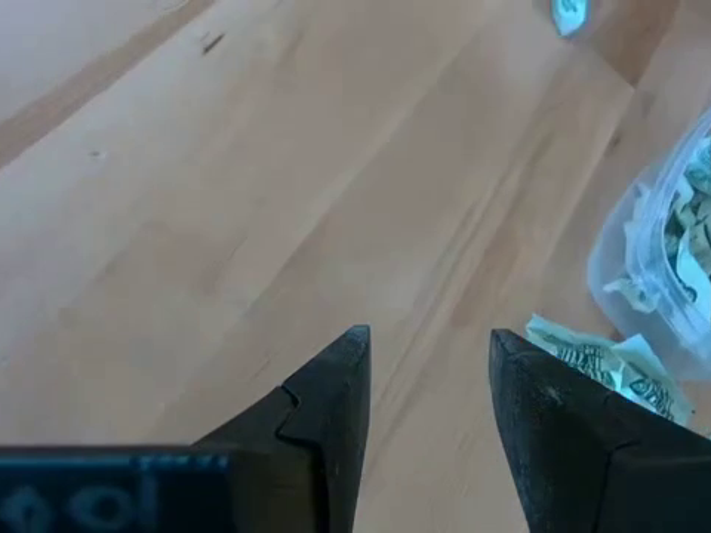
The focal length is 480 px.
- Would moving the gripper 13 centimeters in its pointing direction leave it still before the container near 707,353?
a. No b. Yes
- a. No
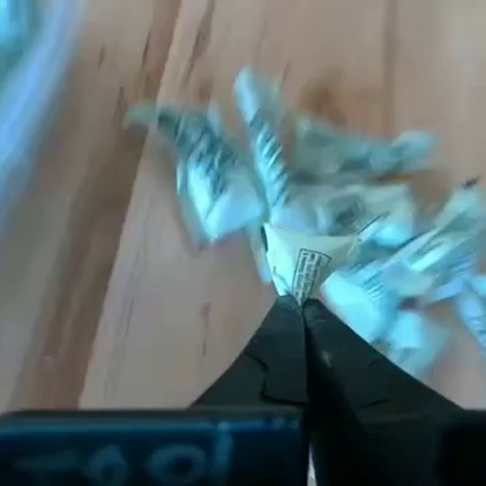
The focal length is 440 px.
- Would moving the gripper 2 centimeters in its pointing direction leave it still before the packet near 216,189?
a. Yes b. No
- a. Yes
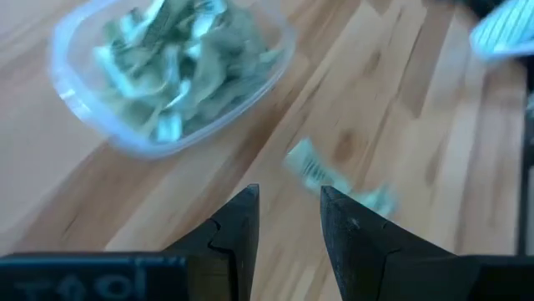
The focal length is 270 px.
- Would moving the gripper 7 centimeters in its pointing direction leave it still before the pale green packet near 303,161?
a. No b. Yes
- b. Yes
